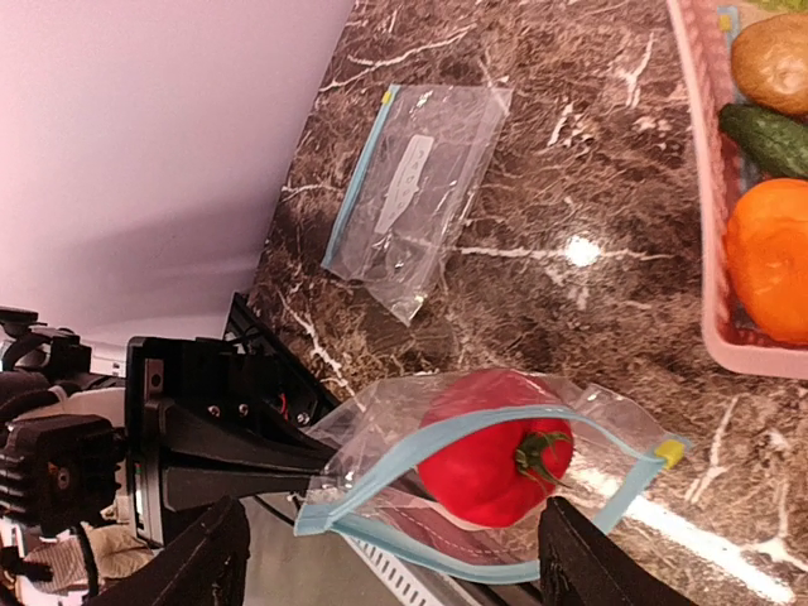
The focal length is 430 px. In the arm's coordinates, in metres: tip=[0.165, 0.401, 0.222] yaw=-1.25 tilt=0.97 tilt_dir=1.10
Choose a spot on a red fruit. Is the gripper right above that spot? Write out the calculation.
Red fruit: pixel (498, 472)
Going straight down, the gripper lands at: (634, 427)
Gap right in the image ≈ -0.025 m
Gap up in the image ≈ -0.004 m
Image right, in the arm's axes = (cos(yaw), sin(yaw)) = (cos(-1.25), sin(-1.25)) = (0.315, -0.949)
Image up, in the arm's axes = (-sin(yaw), cos(yaw)) = (0.949, 0.315)
Move = gap right × image right + gap up × image up = -0.025 × (0.315, -0.949) + (-0.004) × (0.949, 0.315) = (-0.012, 0.022) m
New position = tip + move = (0.165, 0.401) + (-0.012, 0.022) = (0.153, 0.423) m
Distance to move = √((-0.012)² + 0.022²) = 0.025 m
Lined up (within 0.02 m)? 0.025 ≥ 0.02, so no
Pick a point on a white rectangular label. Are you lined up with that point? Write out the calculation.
White rectangular label: pixel (402, 190)
Going straight down, the gripper lands at: (634, 427)
Gap right in the image ≈ -0.203 m
Gap up in the image ≈ 0.222 m
Image right, in the arm's axes = (cos(yaw), sin(yaw)) = (cos(-1.25), sin(-1.25)) = (0.315, -0.949)
Image up, in the arm's axes = (-sin(yaw), cos(yaw)) = (0.949, 0.315)
Move = gap right × image right + gap up × image up = -0.203 × (0.315, -0.949) + 0.222 × (0.949, 0.315) = (0.147, 0.263) m
New position = tip + move = (0.165, 0.401) + (0.147, 0.263) = (0.312, 0.664) m
Distance to move = √(0.147² + 0.263²) = 0.301 m
Lined up (within 0.02 m)? 0.301 ≥ 0.02, so no
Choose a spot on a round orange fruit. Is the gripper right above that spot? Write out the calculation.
Round orange fruit: pixel (766, 227)
Going straight down, the gripper lands at: (634, 427)
Gap right in the image ≈ 0.094 m
Gap up in the image ≈ 0.095 m
Image right, in the arm's axes = (cos(yaw), sin(yaw)) = (cos(-1.25), sin(-1.25)) = (0.315, -0.949)
Image up, in the arm's axes = (-sin(yaw), cos(yaw)) = (0.949, 0.315)
Move = gap right × image right + gap up × image up = 0.094 × (0.315, -0.949) + 0.095 × (0.949, 0.315) = (0.120, -0.059) m
New position = tip + move = (0.165, 0.401) + (0.120, -0.059) = (0.285, 0.342) m
Distance to move = √(0.120² + (-0.059)²) = 0.134 m
Lined up (within 0.02 m)? 0.134 ≥ 0.02, so no
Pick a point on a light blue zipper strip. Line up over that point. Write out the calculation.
Light blue zipper strip: pixel (360, 171)
Going straight down, the gripper lands at: (634, 427)
Gap right in the image ≈ -0.268 m
Gap up in the image ≈ 0.268 m
Image right, in the arm's axes = (cos(yaw), sin(yaw)) = (cos(-1.25), sin(-1.25)) = (0.315, -0.949)
Image up, in the arm's axes = (-sin(yaw), cos(yaw)) = (0.949, 0.315)
Move = gap right × image right + gap up × image up = -0.268 × (0.315, -0.949) + 0.268 × (0.949, 0.315) = (0.170, 0.339) m
New position = tip + move = (0.165, 0.401) + (0.170, 0.339) = (0.335, 0.740) m
Distance to move = √(0.170² + 0.339²) = 0.379 m
Already lined up (within 0.02 m)? 0.379 ≥ 0.02, so no
